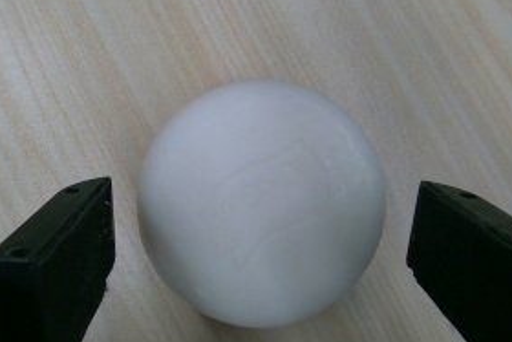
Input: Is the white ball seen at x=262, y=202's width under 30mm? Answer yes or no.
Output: no
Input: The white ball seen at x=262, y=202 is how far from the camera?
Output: approximately 0.10m
